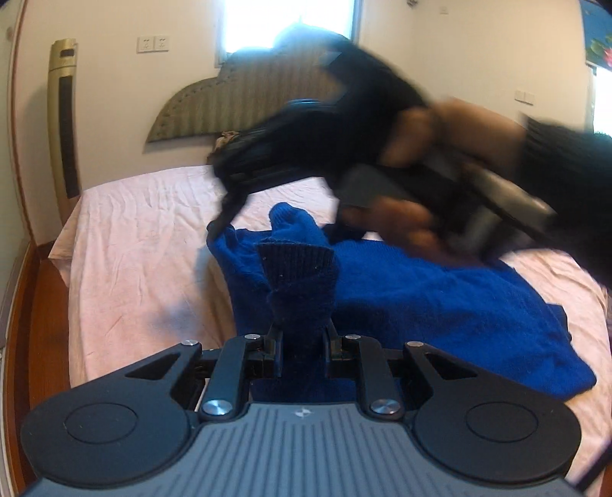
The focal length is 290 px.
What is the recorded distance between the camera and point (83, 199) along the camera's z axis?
451mm

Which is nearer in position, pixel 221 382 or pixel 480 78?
pixel 221 382

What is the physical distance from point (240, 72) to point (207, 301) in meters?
1.54

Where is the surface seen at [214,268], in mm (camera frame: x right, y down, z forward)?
(-93, 16, 293)

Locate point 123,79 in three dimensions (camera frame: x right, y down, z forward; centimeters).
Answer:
(-87.4, -84.9, 99.7)

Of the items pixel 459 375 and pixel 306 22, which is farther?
pixel 306 22

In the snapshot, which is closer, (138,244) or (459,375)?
(459,375)

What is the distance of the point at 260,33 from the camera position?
1.33 metres

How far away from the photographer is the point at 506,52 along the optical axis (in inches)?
55.09

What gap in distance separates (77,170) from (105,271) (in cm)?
104.2

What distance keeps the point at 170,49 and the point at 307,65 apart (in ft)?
2.89

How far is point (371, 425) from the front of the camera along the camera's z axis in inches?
2.08

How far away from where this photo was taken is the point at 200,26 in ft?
3.59

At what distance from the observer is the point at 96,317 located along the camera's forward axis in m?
0.20

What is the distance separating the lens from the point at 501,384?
5.8 cm

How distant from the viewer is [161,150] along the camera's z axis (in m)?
1.31

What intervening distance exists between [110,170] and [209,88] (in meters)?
0.67

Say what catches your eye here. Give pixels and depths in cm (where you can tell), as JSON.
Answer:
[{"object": "blue sweater", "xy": [439, 306]}, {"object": "padded headboard", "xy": [229, 103], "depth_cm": 139.1}, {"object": "pink bedsheet", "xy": [145, 244], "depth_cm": 31.6}]
